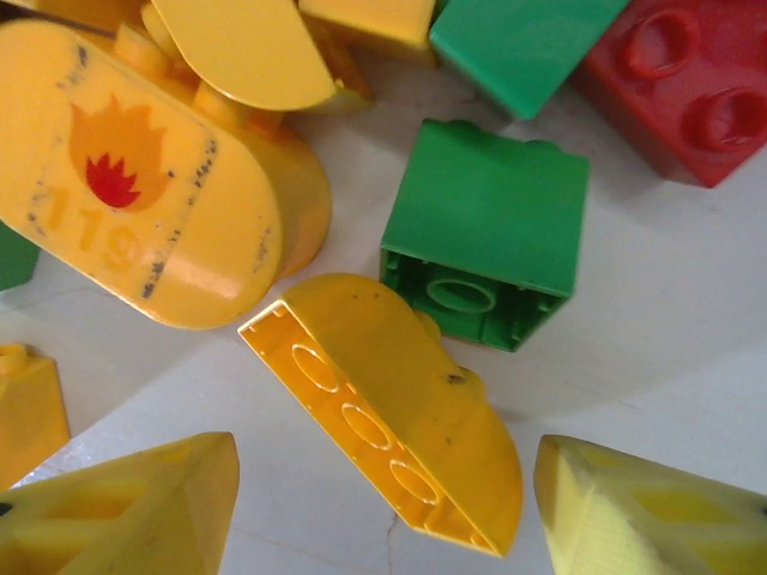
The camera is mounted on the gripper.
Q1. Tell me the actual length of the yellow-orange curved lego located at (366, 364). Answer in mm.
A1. close to 62 millimetres

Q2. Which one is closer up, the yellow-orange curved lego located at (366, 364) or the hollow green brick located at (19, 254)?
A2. The yellow-orange curved lego, it seems.

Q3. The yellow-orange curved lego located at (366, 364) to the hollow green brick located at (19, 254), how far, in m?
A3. Roughly 0.099 metres.

